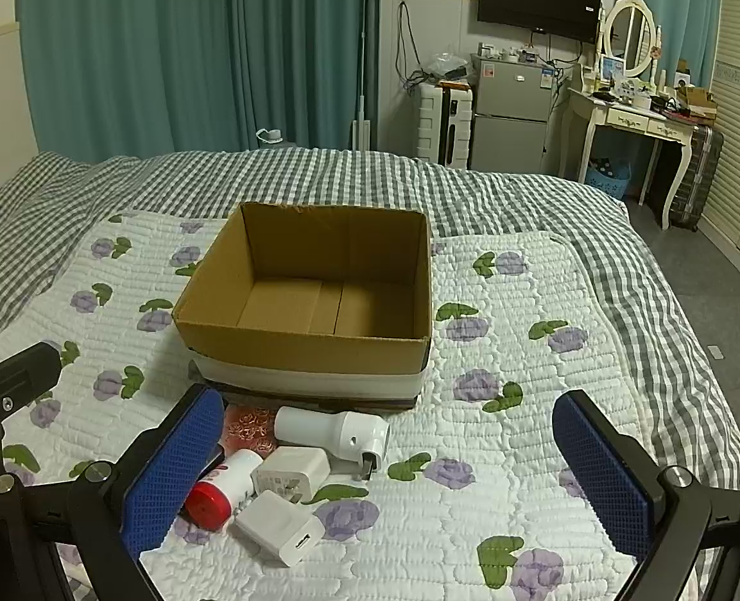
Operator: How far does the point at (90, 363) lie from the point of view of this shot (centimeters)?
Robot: About 38.9 cm.
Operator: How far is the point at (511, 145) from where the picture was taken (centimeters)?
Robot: About 190.0 cm.
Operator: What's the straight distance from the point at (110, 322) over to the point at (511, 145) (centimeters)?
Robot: About 201.7 cm.
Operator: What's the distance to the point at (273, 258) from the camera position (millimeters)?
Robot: About 482 mm.
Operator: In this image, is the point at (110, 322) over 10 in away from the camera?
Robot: Yes.
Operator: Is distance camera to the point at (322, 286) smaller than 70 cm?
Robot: Yes.
